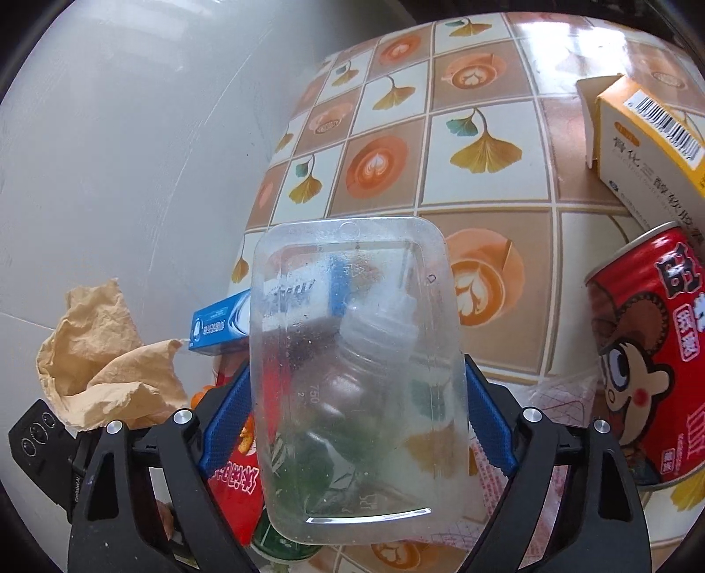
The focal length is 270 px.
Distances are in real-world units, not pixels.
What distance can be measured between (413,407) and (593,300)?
3.47 inches

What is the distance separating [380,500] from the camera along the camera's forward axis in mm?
79

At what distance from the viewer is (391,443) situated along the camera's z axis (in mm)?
85

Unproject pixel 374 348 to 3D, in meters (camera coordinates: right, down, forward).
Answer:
(0.005, 0.020, 0.096)

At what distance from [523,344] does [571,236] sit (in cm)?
5.4

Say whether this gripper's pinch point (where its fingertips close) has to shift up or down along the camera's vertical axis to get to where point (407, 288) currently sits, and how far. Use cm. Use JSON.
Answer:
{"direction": "up", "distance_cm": 3.8}

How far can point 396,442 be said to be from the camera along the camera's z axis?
86 mm

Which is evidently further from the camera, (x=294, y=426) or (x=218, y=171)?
(x=218, y=171)

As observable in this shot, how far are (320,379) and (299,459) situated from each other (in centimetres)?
3.2

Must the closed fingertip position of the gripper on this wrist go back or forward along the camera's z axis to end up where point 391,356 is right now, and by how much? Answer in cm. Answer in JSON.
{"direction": "back", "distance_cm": 3.4}

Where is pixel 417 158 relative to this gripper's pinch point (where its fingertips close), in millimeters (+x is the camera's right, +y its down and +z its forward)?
(35, -121, 24)

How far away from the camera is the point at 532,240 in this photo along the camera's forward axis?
4.13 inches

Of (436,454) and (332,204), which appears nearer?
(436,454)

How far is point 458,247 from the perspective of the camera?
0.128m

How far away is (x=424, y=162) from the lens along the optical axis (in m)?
0.149

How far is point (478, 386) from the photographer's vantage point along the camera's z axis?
0.289 feet

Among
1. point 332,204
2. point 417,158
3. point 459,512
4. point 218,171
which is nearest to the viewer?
point 459,512

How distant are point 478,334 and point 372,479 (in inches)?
3.03

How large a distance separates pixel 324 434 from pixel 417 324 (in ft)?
0.173

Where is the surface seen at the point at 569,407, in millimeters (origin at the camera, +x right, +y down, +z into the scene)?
(88, 48, 81)

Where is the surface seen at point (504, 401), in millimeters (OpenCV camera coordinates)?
(50, 38, 78)

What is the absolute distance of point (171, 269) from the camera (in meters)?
0.310

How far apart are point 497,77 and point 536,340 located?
169mm

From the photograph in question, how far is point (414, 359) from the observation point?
0.311ft

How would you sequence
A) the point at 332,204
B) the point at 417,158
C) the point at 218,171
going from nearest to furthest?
the point at 417,158 < the point at 332,204 < the point at 218,171

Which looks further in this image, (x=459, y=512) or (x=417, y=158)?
(x=417, y=158)

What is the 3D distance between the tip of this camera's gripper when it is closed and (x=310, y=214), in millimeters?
130
